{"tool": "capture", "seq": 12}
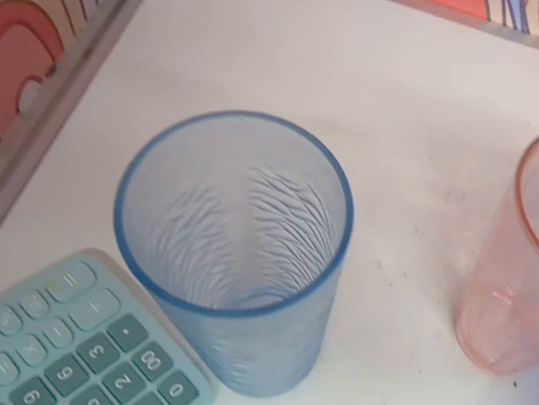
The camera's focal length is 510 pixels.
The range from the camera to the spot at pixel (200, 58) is 436 mm.
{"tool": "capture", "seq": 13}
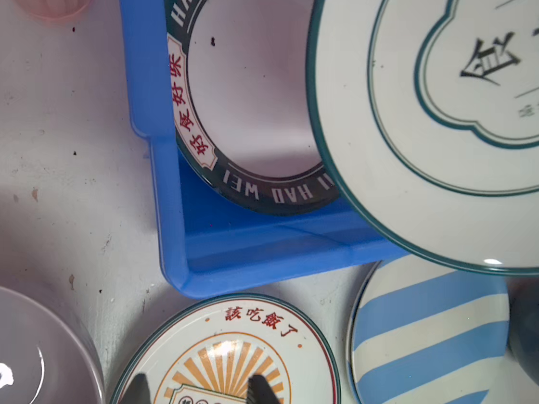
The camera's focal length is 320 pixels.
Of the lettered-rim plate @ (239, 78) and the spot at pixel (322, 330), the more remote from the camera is the spot at pixel (322, 330).
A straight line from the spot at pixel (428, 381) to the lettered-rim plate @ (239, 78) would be 346 mm long.
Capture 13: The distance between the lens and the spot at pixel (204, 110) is 233 mm.
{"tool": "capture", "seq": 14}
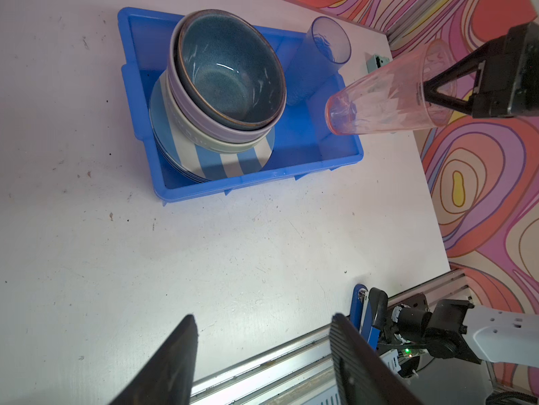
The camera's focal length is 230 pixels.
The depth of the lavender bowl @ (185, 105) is 248 mm.
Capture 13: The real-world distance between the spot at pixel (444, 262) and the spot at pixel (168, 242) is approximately 142 mm.
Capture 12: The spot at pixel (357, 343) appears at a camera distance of 307 mm.
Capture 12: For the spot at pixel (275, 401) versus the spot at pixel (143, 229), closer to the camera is the spot at pixel (143, 229).
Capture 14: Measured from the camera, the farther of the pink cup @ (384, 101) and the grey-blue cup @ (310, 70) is the grey-blue cup.
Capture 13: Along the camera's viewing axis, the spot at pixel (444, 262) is 190 mm out.
